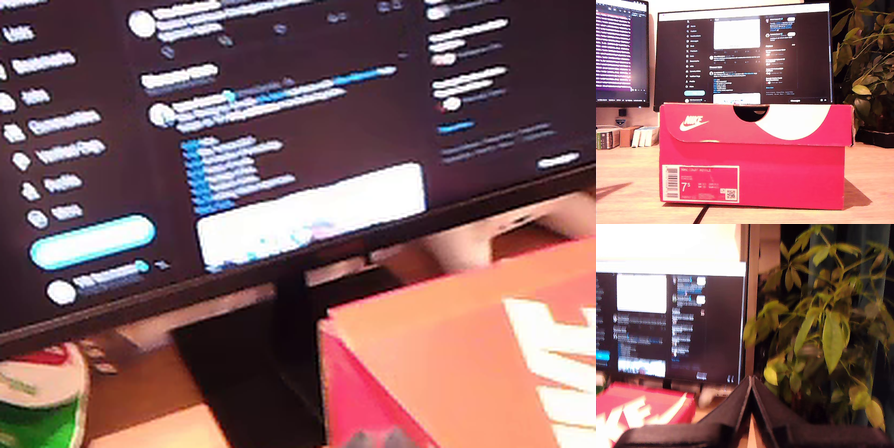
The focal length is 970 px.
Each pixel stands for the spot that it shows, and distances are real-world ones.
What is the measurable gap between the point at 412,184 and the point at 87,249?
8.05 inches

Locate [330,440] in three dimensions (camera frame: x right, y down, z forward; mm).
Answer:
(19, 129, 575)

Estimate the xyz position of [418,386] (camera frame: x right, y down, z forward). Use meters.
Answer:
(0.060, 0.081, 0.477)

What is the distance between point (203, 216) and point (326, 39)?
0.411ft

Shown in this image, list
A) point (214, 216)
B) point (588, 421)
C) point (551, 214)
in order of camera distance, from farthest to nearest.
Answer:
point (551, 214), point (214, 216), point (588, 421)

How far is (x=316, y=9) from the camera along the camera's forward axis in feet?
1.840

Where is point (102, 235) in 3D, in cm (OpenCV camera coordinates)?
(-11.0, 0.7, 55.5)

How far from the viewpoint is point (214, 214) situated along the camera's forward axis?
1.885ft

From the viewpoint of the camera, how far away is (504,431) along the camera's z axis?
440 mm

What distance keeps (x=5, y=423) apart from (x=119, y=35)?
0.928 feet

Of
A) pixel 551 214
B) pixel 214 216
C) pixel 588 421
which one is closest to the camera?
pixel 588 421

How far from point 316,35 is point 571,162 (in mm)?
207

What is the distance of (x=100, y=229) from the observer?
0.553m

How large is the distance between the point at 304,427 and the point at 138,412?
0.405ft

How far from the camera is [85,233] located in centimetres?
55.1

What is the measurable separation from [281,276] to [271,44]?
143 mm

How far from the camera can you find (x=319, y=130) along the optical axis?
58.3 centimetres

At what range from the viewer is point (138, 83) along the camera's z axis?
0.537 metres

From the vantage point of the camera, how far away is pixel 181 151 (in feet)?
1.829

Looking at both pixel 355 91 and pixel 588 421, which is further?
pixel 355 91

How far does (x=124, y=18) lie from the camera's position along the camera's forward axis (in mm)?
525

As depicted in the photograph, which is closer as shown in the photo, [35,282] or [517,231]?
[35,282]
